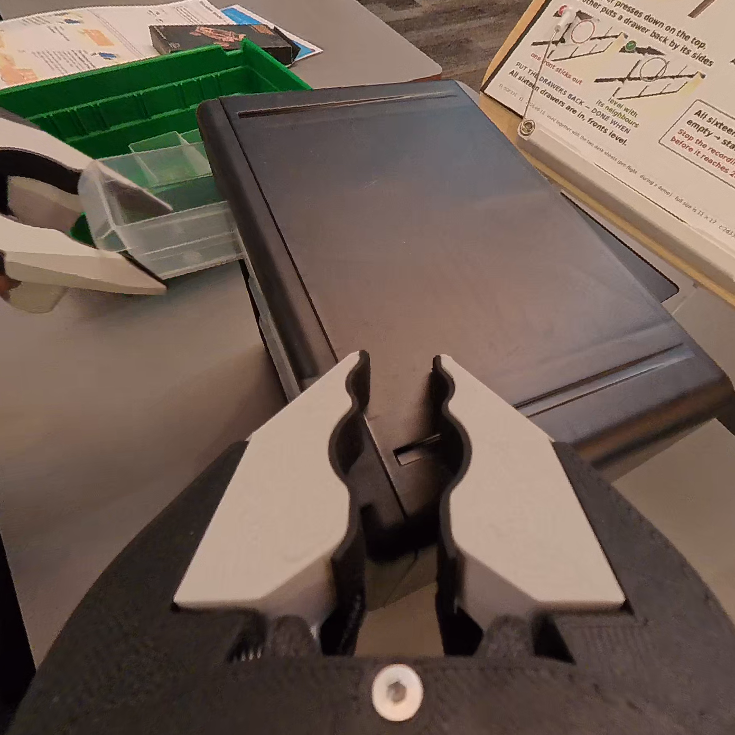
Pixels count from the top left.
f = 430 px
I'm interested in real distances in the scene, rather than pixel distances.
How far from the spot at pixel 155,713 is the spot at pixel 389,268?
162 mm
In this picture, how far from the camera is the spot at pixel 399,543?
124 mm
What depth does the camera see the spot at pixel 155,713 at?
47 mm
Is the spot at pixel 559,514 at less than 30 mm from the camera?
no
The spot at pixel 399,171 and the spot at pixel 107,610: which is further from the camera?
the spot at pixel 399,171
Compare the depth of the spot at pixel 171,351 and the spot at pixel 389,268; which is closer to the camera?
the spot at pixel 389,268
